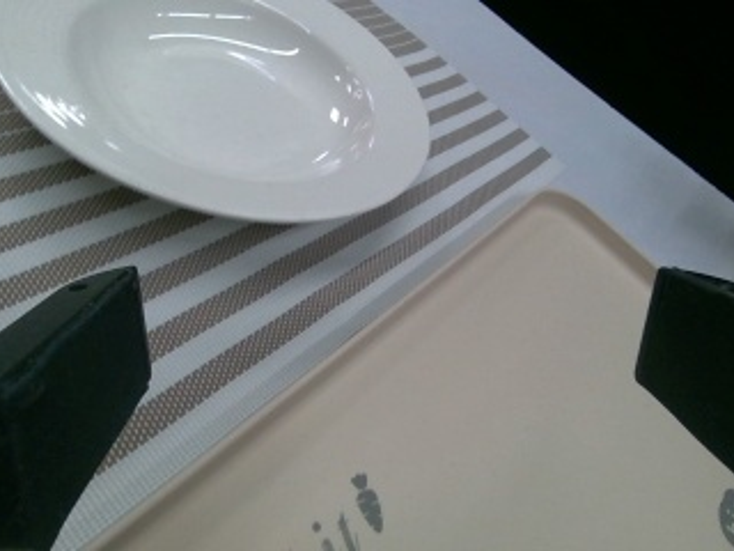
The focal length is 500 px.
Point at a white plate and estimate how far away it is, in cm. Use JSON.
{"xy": [237, 104], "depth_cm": 27.8}
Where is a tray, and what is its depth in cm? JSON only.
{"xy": [473, 435], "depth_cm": 21.1}
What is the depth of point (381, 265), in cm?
25.3
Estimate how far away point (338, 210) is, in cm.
21.2
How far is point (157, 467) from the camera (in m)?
0.162
